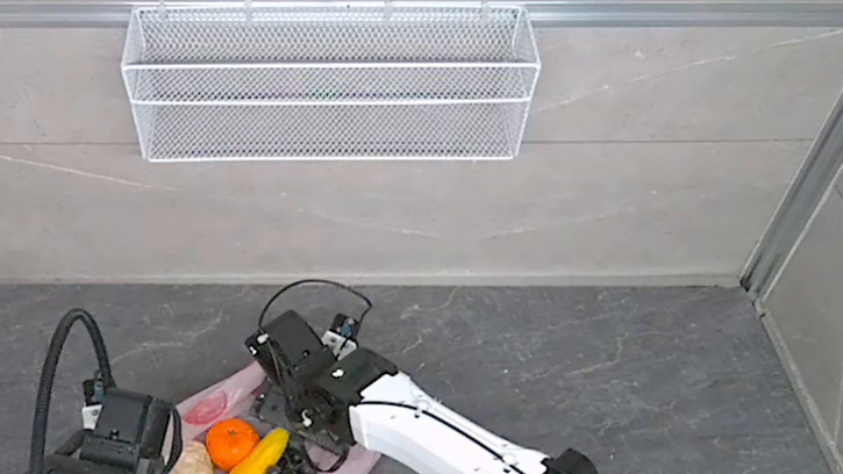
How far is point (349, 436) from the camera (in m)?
0.775
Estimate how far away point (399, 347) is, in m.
1.161
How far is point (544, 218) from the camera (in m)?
1.186
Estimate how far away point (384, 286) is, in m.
1.237
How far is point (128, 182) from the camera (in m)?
1.138
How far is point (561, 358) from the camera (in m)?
1.149
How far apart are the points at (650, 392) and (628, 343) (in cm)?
8.5
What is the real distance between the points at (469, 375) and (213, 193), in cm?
42.4
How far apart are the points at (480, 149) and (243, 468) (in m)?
0.462
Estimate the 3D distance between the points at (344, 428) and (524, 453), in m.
0.174
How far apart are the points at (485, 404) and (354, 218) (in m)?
0.317
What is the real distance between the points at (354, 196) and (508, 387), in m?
0.332
